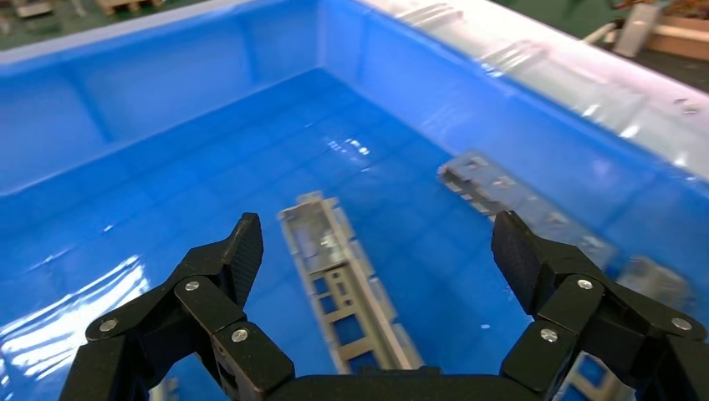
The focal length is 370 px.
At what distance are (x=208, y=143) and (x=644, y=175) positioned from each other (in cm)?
28.5

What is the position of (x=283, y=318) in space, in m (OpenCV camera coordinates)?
(-0.039, 0.062, 0.197)

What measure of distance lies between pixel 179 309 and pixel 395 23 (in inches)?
10.01

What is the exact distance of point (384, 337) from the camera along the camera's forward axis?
0.182 m

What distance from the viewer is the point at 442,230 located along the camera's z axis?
0.790ft

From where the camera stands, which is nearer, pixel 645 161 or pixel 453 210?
pixel 645 161

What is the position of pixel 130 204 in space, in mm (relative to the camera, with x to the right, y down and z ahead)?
(-147, 0, 237)

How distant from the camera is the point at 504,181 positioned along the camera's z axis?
0.835 feet

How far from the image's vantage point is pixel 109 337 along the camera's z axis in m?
0.087

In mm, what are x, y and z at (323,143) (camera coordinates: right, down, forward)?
(-25, -49, 287)

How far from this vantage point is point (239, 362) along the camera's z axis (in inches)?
3.03

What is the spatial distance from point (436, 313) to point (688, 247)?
145 millimetres

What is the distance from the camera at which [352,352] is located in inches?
7.20

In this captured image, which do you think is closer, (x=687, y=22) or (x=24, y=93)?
(x=24, y=93)

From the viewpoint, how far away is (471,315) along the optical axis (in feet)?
0.671

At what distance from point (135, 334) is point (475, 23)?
50.7cm

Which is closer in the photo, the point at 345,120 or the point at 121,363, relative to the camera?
the point at 121,363

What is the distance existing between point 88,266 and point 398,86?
9.83 inches

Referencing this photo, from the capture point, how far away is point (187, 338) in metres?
0.104

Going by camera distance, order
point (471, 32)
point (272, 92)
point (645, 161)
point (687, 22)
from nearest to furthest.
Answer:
point (645, 161) < point (272, 92) < point (471, 32) < point (687, 22)

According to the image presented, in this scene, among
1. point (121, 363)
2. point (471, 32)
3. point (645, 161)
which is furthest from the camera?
point (471, 32)

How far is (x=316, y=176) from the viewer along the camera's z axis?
0.868 feet

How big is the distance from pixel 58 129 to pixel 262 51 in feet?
0.506
